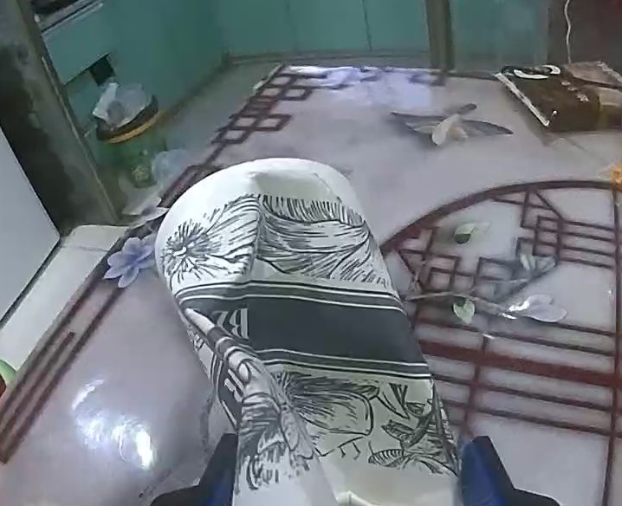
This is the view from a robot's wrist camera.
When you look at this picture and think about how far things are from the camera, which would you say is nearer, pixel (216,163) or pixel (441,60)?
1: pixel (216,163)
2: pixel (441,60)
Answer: 1
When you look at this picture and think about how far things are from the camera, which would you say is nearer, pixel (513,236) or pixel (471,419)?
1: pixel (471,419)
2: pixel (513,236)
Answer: 1
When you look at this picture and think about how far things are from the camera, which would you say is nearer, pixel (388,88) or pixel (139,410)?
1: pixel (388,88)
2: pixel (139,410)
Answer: 2
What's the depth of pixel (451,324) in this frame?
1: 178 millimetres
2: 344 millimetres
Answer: 2
